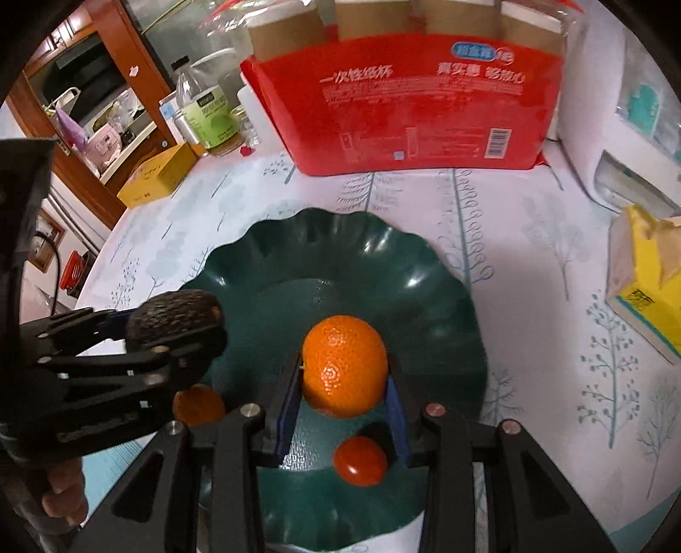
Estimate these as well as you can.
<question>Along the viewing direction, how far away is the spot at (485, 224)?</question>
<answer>Approx. 0.191 meters.</answer>
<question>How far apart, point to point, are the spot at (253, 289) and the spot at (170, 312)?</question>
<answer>Approx. 0.080 meters.</answer>
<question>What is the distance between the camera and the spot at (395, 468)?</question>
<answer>Approx. 0.120 meters.</answer>
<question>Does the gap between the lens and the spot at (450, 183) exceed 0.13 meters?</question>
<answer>Yep.</answer>
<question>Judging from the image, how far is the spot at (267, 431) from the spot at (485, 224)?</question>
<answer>Approx. 0.214 meters.</answer>
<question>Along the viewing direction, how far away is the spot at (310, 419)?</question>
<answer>Approx. 0.149 meters.</answer>
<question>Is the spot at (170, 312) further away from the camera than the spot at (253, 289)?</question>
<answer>Nope.</answer>
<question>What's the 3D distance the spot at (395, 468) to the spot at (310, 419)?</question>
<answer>Approx. 0.061 meters.</answer>
